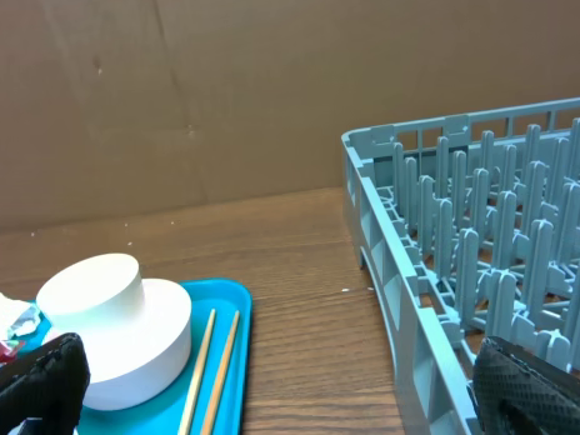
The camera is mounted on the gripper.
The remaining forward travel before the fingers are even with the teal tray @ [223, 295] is 26.5 cm.
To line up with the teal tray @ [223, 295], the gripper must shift left.
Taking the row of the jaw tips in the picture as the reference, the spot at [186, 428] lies below it.
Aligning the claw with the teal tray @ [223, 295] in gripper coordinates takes 5.8 cm to the left and 18.0 cm down.
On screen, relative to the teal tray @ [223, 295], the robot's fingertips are lower.
